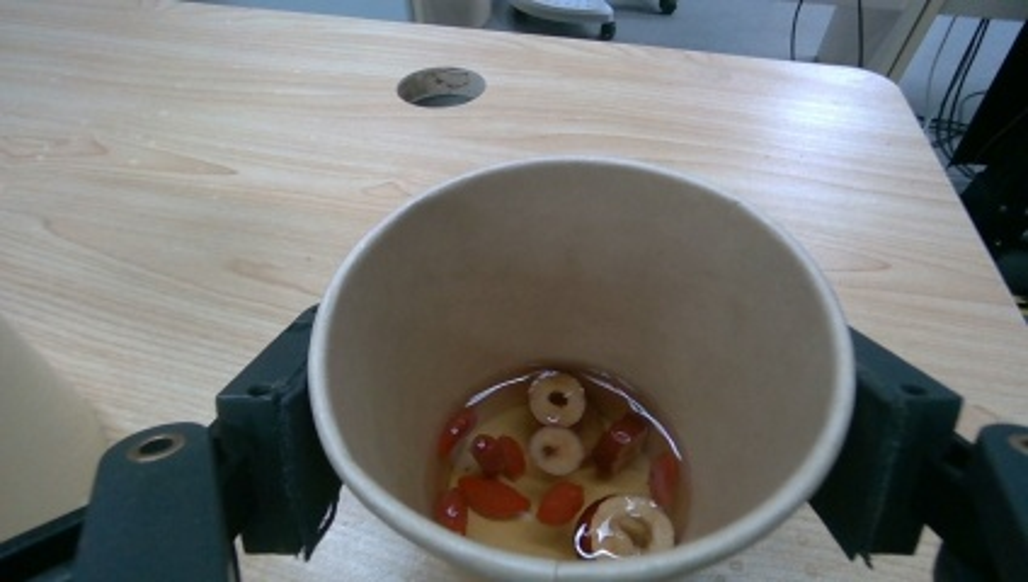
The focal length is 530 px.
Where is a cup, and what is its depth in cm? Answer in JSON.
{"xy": [587, 260], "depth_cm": 11.1}
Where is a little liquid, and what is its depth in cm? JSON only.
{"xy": [561, 478], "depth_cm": 11.8}
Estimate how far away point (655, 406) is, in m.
0.127
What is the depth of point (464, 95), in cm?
29.0
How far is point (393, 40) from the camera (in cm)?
34.1
